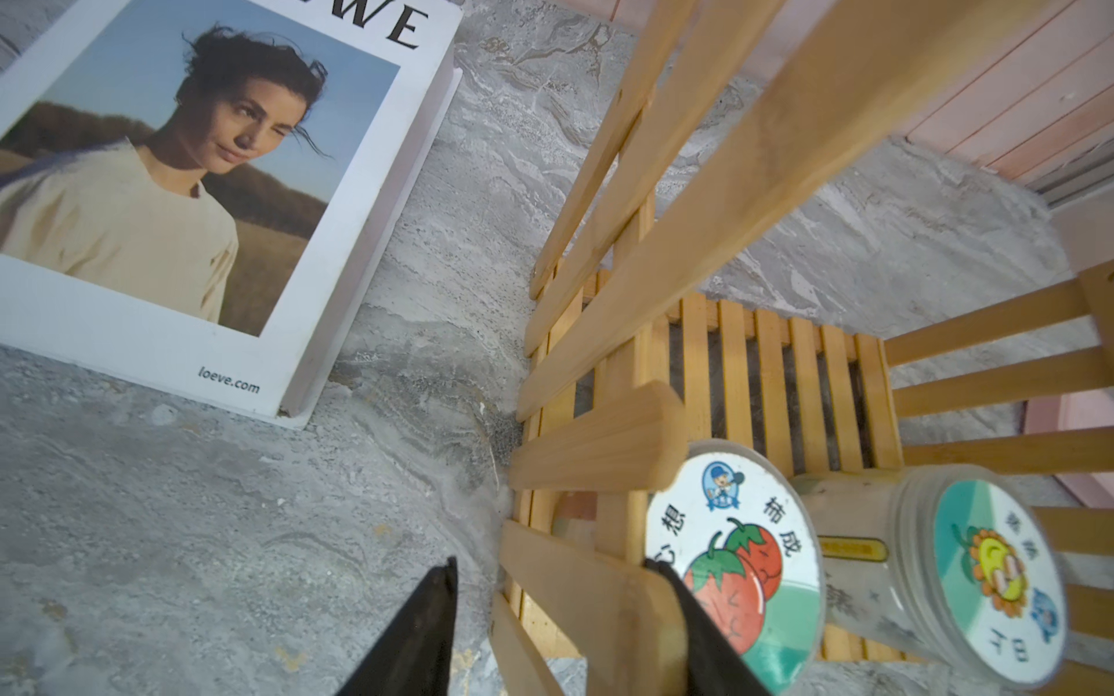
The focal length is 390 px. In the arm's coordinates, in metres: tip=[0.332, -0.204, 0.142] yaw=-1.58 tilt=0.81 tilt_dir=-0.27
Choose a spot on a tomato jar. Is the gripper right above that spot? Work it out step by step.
Tomato jar: pixel (729, 528)
Spot straight below the gripper: (484, 528)
Offset right in the picture ≈ 0.073 m
Offset up in the picture ≈ 0.007 m
Picture right, in the arm's axes = (cos(yaw), sin(yaw)) = (cos(-1.58), sin(-1.58)) = (-0.009, -1.000)
Picture up, in the arm's axes = (-sin(yaw), cos(yaw)) = (1.000, -0.009)
Move = offset right × picture right + offset up × picture up = 0.073 × (-0.009, -1.000) + 0.007 × (1.000, -0.009) = (0.006, -0.073) m
New position = tip + move = (0.332, -0.204) + (0.006, -0.073) = (0.338, -0.277) m
Length of the move = √(0.006² + (-0.073)²) = 0.073 m
Lined up (within 0.02 m)? 0.073 ≥ 0.02, so no
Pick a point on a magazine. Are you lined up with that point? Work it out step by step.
Magazine: pixel (218, 134)
Spot straight below the gripper: (484, 528)
Offset right in the picture ≈ -0.146 m
Offset up in the picture ≈ 0.179 m
Picture right, in the arm's axes = (cos(yaw), sin(yaw)) = (cos(-1.58), sin(-1.58)) = (-0.009, -1.000)
Picture up, in the arm's axes = (-sin(yaw), cos(yaw)) = (1.000, -0.009)
Move = offset right × picture right + offset up × picture up = -0.146 × (-0.009, -1.000) + 0.179 × (1.000, -0.009) = (0.180, 0.144) m
New position = tip + move = (0.332, -0.204) + (0.180, 0.144) = (0.512, -0.060) m
Length of the move = √(0.180² + 0.144²) = 0.231 m
Lined up (within 0.02 m)? 0.231 ≥ 0.02, so no
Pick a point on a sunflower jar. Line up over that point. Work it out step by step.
Sunflower jar: pixel (946, 586)
Spot straight below the gripper: (484, 528)
Offset right in the picture ≈ 0.171 m
Offset up in the picture ≈ -0.016 m
Picture right, in the arm's axes = (cos(yaw), sin(yaw)) = (cos(-1.58), sin(-1.58)) = (-0.009, -1.000)
Picture up, in the arm's axes = (-sin(yaw), cos(yaw)) = (1.000, -0.009)
Move = offset right × picture right + offset up × picture up = 0.171 × (-0.009, -1.000) + (-0.016) × (1.000, -0.009) = (-0.018, -0.171) m
New position = tip + move = (0.332, -0.204) + (-0.018, -0.171) = (0.314, -0.375) m
Length of the move = √((-0.018)² + (-0.171)²) = 0.172 m
Already lined up (within 0.02 m)? 0.172 ≥ 0.02, so no
